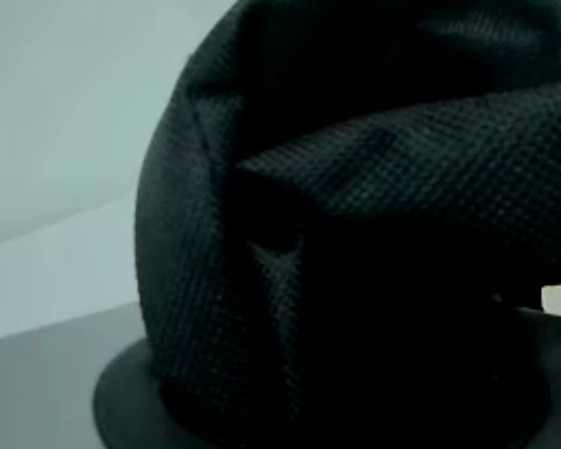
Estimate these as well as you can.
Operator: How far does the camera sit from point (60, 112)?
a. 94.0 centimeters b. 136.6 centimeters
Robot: a. 94.0 centimeters
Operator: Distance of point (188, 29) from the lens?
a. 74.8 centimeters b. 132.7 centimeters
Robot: b. 132.7 centimeters
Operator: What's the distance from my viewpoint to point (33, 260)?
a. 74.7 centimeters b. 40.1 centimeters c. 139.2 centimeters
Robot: a. 74.7 centimeters
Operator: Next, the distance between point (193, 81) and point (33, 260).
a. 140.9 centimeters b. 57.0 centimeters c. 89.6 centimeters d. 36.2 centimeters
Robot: c. 89.6 centimeters
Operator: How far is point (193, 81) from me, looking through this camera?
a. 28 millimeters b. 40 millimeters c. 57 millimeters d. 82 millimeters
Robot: d. 82 millimeters
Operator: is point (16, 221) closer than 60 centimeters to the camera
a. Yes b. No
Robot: b. No
